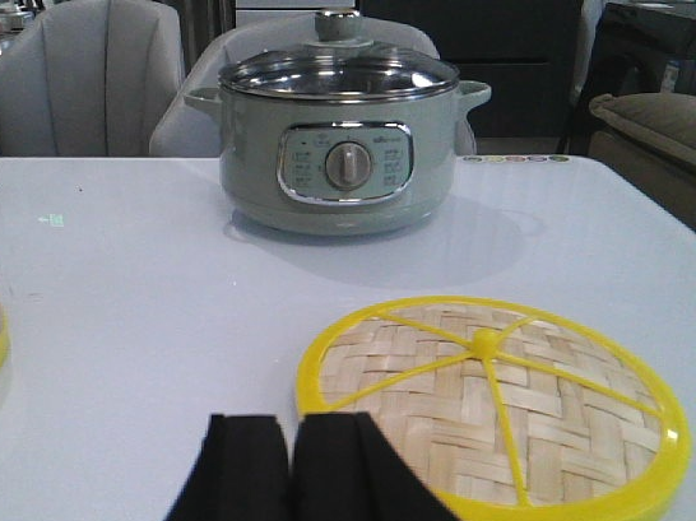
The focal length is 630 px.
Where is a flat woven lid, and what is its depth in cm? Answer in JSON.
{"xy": [492, 413], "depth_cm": 33.2}
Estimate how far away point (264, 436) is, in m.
0.106
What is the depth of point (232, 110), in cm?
58.5
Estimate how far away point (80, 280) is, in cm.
54.9
